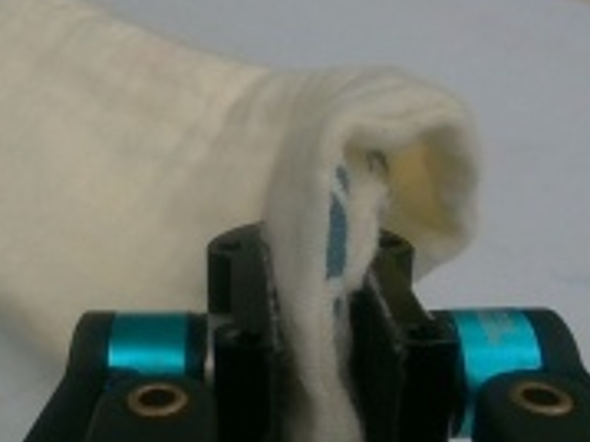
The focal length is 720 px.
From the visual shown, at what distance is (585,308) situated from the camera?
233 millimetres

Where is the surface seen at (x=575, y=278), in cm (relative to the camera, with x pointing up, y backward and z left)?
(-1.9, -24.4, -9.1)

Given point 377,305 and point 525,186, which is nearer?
point 377,305

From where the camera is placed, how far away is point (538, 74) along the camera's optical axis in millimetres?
347

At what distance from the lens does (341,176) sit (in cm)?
9.5

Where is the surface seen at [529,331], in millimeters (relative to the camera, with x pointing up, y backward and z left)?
(-12, -81, -26)

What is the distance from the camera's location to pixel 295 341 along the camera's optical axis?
0.280 ft

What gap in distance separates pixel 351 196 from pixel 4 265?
3.39 inches

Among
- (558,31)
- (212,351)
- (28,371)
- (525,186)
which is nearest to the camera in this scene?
(212,351)

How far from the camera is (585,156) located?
298 millimetres

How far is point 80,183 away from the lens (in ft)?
0.495

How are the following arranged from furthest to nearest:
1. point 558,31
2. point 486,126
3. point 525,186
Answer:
point 558,31 → point 486,126 → point 525,186

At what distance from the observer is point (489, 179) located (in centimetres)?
28.2

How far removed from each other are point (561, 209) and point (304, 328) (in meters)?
0.208

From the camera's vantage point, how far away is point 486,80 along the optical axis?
340 mm

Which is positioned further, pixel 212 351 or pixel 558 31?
pixel 558 31

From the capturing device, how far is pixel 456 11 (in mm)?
396

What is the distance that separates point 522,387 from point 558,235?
7.95 inches

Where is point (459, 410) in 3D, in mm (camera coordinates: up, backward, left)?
(-21, -79, -18)

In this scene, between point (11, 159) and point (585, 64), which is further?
point (585, 64)

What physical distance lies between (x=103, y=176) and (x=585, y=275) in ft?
0.551

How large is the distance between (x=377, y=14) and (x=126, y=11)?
13.3 cm
